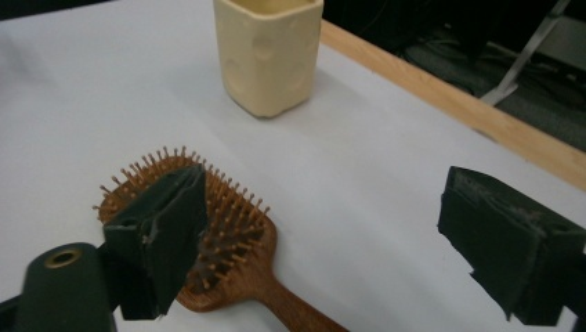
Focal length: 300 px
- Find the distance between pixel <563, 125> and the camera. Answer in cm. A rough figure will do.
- 135 centimetres
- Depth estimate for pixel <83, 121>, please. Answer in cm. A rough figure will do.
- 30 centimetres
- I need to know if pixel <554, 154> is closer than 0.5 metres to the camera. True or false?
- True
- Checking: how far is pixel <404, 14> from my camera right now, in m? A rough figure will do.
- 1.49 metres
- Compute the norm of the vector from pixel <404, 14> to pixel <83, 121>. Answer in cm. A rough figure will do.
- 159 centimetres
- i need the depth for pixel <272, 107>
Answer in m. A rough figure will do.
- 0.31 metres
